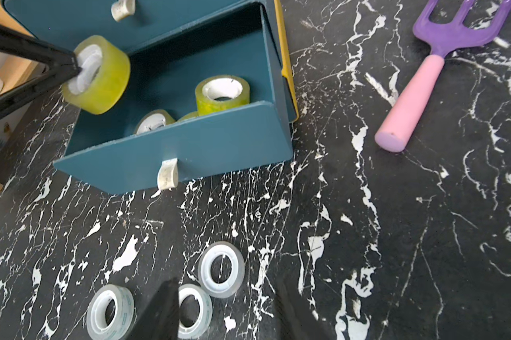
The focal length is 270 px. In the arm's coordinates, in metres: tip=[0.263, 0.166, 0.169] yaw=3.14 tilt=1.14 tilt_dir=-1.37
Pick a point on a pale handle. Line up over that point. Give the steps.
Pale handle: at (396, 130)
Spot straight below the gripper: (310, 325)
Offset right in the image ≈ 0.103 m
Offset up in the image ≈ 0.131 m
Image right, in the arm's axes = (cos(yaw), sin(yaw)) = (cos(3.14), sin(3.14)) = (-1.000, 0.002)
Image up, in the arm's axes = (-sin(yaw), cos(yaw)) = (-0.002, -1.000)
Move = offset right · image right + offset up · image up = 0.103 · (-1.000, 0.002) + 0.131 · (-0.002, -1.000) = (-0.103, -0.131) m
Goal = tip + move = (0.263, 0.166) + (-0.103, -0.131) = (0.160, 0.035) m
Length of the move = √((-0.103)² + (-0.131)²) = 0.167 m
Lined up to begin with (within 0.02 m)? 0.167 ≥ 0.02, so no
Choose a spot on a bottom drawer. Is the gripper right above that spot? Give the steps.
Bottom drawer: at (239, 138)
Spot straight below the gripper: (310, 325)
Offset right in the image ≈ -0.009 m
Offset up in the image ≈ 0.093 m
Image right, in the arm's axes = (cos(yaw), sin(yaw)) = (cos(3.14), sin(3.14)) = (-1.000, 0.002)
Image up, in the arm's axes = (-sin(yaw), cos(yaw)) = (-0.002, -1.000)
Move = offset right · image right + offset up · image up = -0.009 · (-1.000, 0.002) + 0.093 · (-0.002, -1.000) = (0.009, -0.093) m
Goal = tip + move = (0.263, 0.166) + (0.009, -0.093) = (0.272, 0.073) m
Length of the move = √(0.009² + (-0.093)²) = 0.093 m
Lined up (within 0.02 m)? 0.093 ≥ 0.02, so no
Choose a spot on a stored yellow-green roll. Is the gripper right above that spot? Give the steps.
Stored yellow-green roll: at (94, 90)
Spot straight below the gripper: (310, 325)
Offset right in the image ≈ -0.102 m
Offset up in the image ≈ 0.127 m
Image right, in the arm's axes = (cos(yaw), sin(yaw)) = (cos(3.14), sin(3.14)) = (-1.000, 0.002)
Image up, in the arm's axes = (-sin(yaw), cos(yaw)) = (-0.002, -1.000)
Move = offset right · image right + offset up · image up = -0.102 · (-1.000, 0.002) + 0.127 · (-0.002, -1.000) = (0.102, -0.127) m
Goal = tip + move = (0.263, 0.166) + (0.102, -0.127) = (0.365, 0.039) m
Length of the move = √(0.102² + (-0.127)²) = 0.163 m
Lined up (within 0.02 m)? 0.163 ≥ 0.02, so no
